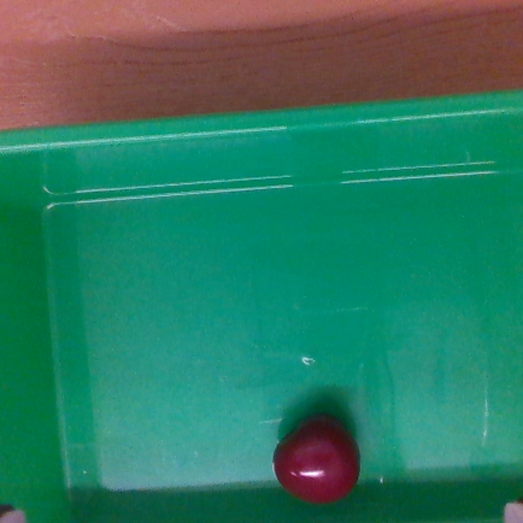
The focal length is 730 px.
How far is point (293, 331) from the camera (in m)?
0.485
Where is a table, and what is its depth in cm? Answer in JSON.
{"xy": [122, 39], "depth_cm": 47.8}
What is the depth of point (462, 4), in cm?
46.2
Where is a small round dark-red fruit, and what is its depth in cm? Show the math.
Position in the image: (317, 460)
Edge pixels: (288, 492), (351, 430)
Apparent span = √((351 - 288)² + (492 - 430)²) = 88 px
Actual span ≈ 5.4 cm
Depth = focal length × actual span / apparent span = 730 × 5.4 / 88 = 44.8 cm
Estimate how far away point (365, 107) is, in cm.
33.7
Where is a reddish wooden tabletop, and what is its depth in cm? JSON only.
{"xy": [241, 25], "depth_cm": 47.2}
